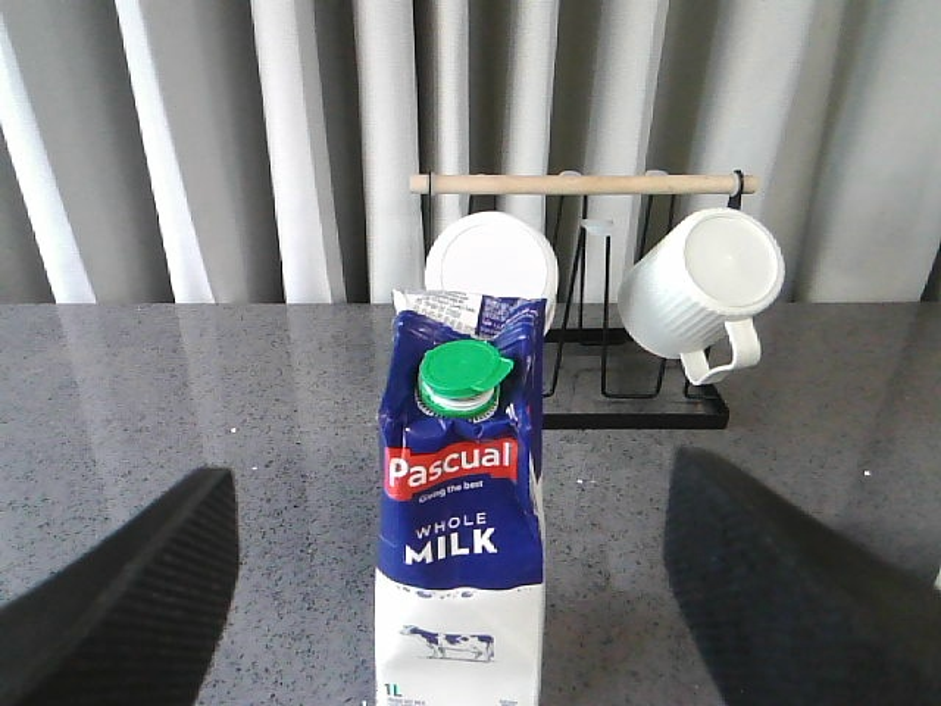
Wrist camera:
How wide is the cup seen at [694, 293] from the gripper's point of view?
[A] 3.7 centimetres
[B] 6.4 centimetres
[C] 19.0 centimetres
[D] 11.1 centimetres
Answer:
D
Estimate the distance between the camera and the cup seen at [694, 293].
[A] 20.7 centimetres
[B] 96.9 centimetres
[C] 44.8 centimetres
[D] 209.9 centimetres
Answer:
C
